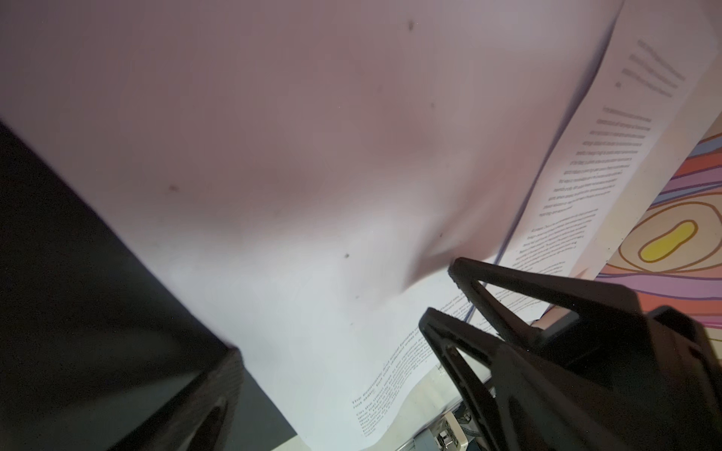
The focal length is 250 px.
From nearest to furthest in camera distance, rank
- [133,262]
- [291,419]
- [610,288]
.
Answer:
[133,262], [610,288], [291,419]

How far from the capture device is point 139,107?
5.0 cm

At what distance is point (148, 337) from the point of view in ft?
0.25

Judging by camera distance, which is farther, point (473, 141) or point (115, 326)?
point (473, 141)

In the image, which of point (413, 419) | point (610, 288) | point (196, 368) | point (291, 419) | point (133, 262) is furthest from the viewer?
point (413, 419)

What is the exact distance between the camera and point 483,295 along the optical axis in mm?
150

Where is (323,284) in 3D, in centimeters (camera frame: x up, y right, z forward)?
(-2.4, -1.6, 10.4)

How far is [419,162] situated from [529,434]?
9.0cm

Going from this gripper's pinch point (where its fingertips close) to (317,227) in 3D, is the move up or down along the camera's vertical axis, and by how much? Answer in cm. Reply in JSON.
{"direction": "up", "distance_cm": 4.9}

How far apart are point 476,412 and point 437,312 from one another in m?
0.04

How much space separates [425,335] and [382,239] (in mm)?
54

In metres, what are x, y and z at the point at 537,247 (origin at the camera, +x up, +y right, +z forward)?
(-0.020, 0.152, 0.220)

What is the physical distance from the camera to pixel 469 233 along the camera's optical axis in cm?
14.5

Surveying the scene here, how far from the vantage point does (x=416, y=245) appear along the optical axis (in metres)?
0.12

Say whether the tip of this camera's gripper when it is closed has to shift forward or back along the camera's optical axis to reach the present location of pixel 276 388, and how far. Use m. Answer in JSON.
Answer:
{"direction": "forward", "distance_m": 0.028}

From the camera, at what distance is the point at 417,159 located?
0.310ft

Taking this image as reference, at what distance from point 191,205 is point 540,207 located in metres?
0.20

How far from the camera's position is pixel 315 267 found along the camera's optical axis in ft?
0.32

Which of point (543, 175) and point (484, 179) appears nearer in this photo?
point (484, 179)

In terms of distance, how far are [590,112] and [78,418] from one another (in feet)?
0.83

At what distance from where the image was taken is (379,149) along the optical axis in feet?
0.28

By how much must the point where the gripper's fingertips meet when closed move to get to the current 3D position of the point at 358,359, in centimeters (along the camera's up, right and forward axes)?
(-2.6, -0.2, 5.6)

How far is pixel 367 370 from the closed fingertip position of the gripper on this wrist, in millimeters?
80

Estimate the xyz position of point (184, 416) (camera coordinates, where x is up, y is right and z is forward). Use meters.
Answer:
(-0.047, -0.046, 0.065)

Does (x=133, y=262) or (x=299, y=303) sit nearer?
(x=133, y=262)

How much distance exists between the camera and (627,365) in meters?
0.10

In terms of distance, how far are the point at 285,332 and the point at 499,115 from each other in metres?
0.12
